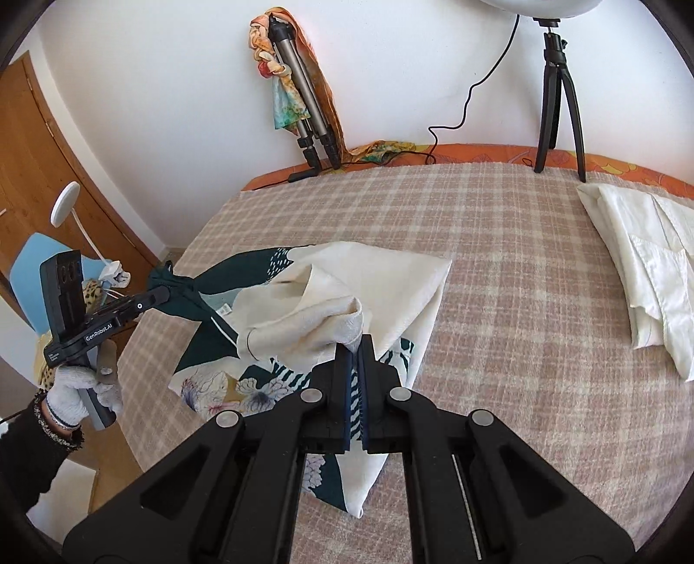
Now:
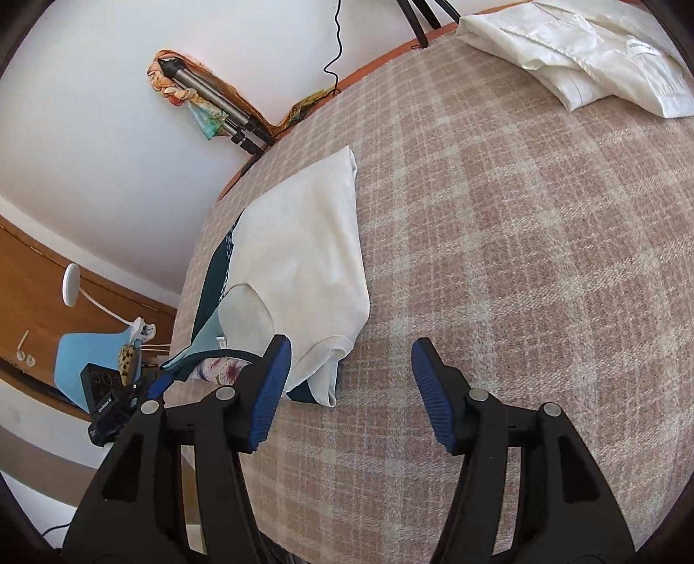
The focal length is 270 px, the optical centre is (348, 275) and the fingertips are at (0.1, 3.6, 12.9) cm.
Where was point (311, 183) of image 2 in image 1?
[399, 275]
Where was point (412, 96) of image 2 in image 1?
[518, 237]
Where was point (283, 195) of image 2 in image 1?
[360, 264]
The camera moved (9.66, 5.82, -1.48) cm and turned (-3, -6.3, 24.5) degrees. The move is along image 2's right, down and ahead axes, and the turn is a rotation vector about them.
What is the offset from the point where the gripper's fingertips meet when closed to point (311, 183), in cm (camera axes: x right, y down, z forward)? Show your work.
Match in image 1: (399, 275)
Lens distortion: small
Without the rotation = (399, 275) rotated by (3, 6.3, -24.5) degrees = (422, 233)
Shift in x = 422 - 311 = 111 px
Pixels from centre = 422 - 348 = 74 px
Depth = (focal length * move right - pixels from centre * move ahead) / shift = (270 * 9.66 - 74 * (-1.48)) / 111 = (2608.2 - (-109.52)) / 111 = 2717.72 / 111 = 24.5 cm
Right of the camera ~ -3.6 cm
Down from the camera ~ -8.7 cm
From the fingertips = (right, down, depth) - fingertips = (-3.6, -8.7, 24.5) - (0.1, 3.6, 12.9) = (-3.7, -12.3, 11.6) cm
Would closing now pinch that exact spot? no
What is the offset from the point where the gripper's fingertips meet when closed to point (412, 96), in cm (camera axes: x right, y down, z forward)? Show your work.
Match in image 1: (518, 237)
Lens distortion: too large to triangulate
Estimated depth ~ 22.3 cm
Right of the camera ~ 6.4 cm
Down from the camera ~ -18.0 cm
From the fingertips = (right, down, depth) - fingertips = (6.4, -18.0, 22.3) - (0.1, 3.6, 12.9) = (6.3, -21.6, 9.4) cm
Would closing now pinch that exact spot? no
